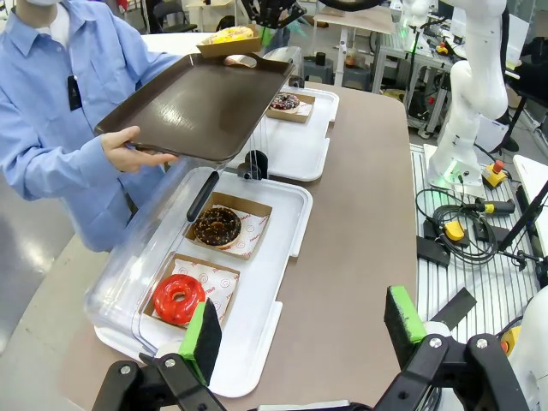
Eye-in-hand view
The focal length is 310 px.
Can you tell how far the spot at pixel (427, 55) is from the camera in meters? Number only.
1.930
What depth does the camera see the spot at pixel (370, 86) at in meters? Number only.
2.546
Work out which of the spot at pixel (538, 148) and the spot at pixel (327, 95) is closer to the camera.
spot at pixel (327, 95)
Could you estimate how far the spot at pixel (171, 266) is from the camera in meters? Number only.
0.561
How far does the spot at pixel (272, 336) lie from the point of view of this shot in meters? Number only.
0.474
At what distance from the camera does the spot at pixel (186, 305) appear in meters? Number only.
0.487
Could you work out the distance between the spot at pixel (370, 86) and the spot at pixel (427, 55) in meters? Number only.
0.682
